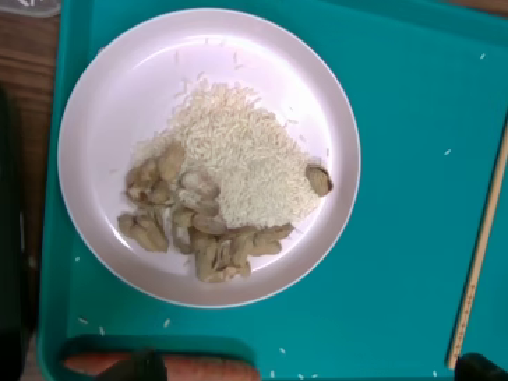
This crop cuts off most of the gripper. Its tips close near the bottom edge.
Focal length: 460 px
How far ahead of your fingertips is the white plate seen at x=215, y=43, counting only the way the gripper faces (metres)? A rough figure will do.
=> 0.23 m
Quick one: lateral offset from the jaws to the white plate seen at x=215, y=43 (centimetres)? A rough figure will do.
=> 6 cm left
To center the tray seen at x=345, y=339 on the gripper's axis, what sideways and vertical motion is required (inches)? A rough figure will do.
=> 1 in right, 7 in down
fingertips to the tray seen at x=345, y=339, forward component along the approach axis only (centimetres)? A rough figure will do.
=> 20 cm
